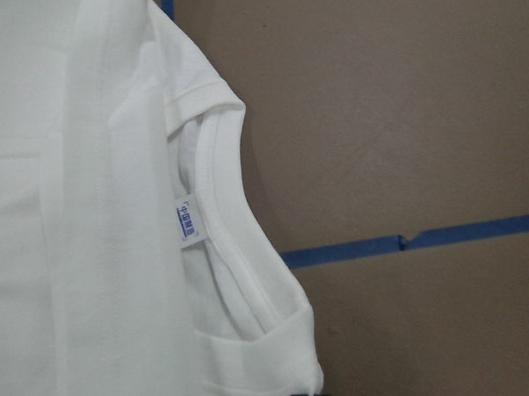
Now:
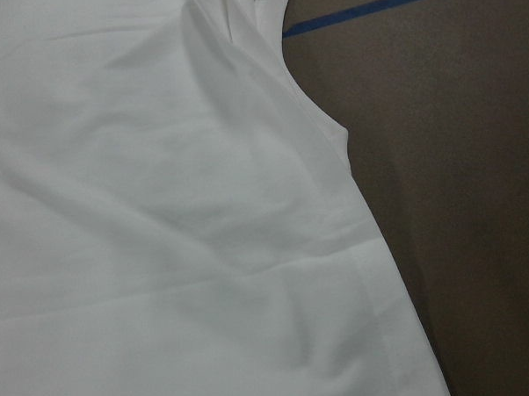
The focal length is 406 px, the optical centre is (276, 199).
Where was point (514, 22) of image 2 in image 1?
out of view
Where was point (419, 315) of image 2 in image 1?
out of view
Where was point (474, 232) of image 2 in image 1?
out of view
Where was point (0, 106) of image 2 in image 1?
out of view
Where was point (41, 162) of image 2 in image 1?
out of view
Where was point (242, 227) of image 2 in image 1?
out of view
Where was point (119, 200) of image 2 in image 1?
out of view
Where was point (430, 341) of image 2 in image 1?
out of view
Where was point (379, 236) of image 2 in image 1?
out of view
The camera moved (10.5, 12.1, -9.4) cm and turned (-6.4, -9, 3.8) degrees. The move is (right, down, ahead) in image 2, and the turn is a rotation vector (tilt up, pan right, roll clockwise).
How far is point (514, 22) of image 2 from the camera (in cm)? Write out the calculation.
In image 1: out of view, so can't triangulate
Estimated depth ≈ 26.5 cm
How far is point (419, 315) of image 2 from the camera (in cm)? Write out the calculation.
In image 1: out of view, so can't triangulate
Estimated depth ≈ 22.0 cm
